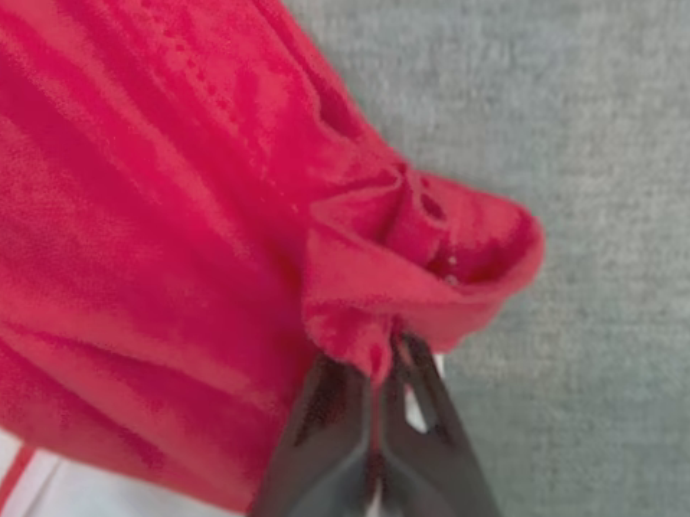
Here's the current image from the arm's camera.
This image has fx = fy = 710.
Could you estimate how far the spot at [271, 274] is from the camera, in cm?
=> The spot at [271, 274] has a depth from the camera of 10.3 centimeters.
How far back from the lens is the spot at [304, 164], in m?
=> The distance from the camera to the spot at [304, 164] is 0.099 meters.
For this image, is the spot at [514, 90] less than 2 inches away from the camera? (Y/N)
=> N.
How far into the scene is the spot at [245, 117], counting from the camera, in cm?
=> The spot at [245, 117] sits 9.9 centimeters from the camera.
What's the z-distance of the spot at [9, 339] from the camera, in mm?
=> The camera sees the spot at [9, 339] at a depth of 113 millimeters.
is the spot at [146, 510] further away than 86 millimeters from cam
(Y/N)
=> Y.
